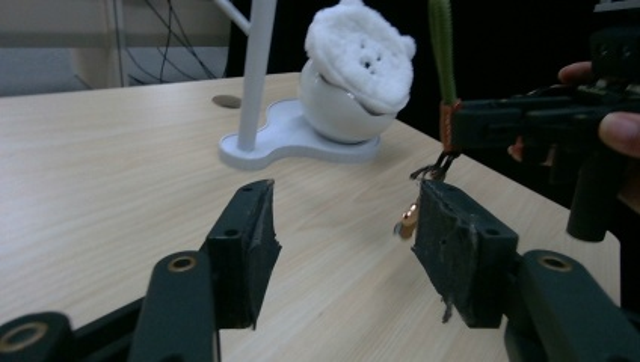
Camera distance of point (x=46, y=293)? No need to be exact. I'd say 20 cm.
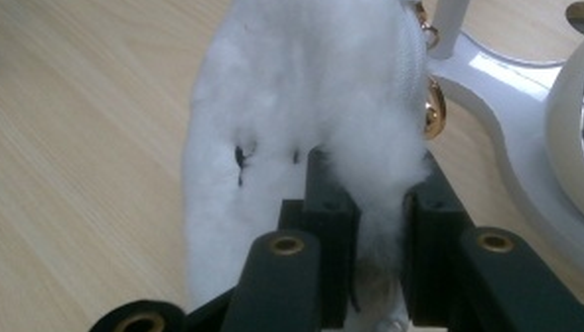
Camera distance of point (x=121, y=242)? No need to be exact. I'd say 25 cm.
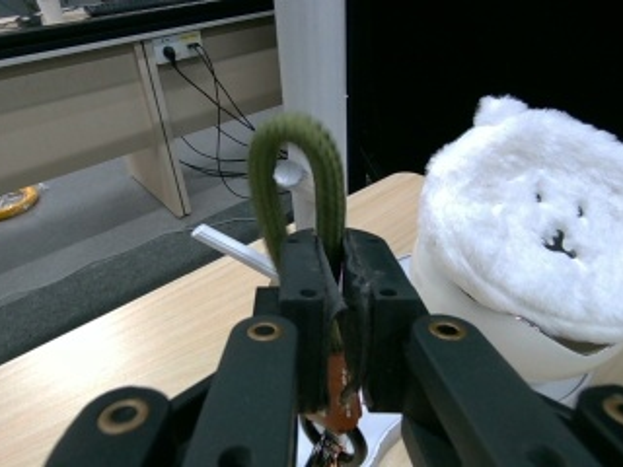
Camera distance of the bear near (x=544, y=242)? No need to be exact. I'd say 23 cm.
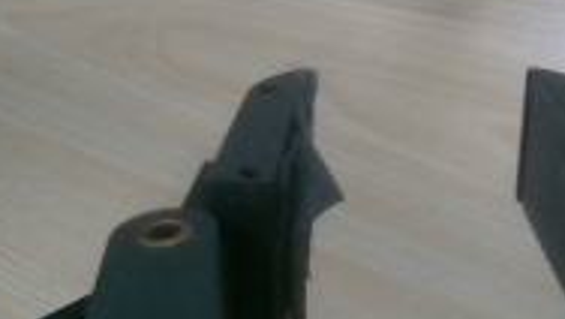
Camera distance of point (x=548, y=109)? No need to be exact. I'd say 9 cm.
